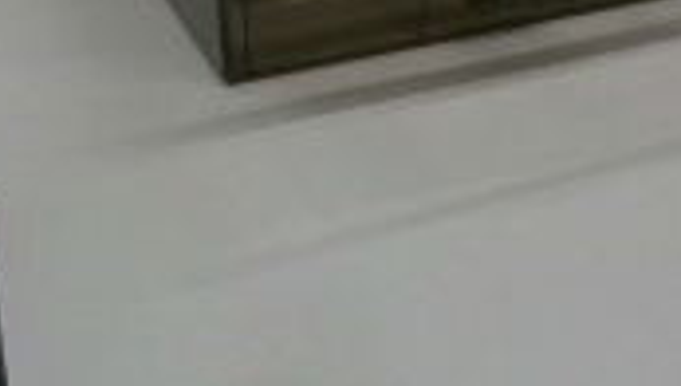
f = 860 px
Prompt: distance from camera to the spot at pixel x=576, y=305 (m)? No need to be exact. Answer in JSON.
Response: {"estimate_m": 0.23}

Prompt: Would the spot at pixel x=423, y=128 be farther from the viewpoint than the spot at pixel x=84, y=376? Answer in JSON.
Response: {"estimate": true}

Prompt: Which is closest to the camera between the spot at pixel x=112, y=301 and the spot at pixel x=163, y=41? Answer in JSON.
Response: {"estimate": "spot at pixel x=112, y=301"}

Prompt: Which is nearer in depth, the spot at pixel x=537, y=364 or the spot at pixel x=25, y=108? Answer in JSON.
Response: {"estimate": "spot at pixel x=537, y=364"}

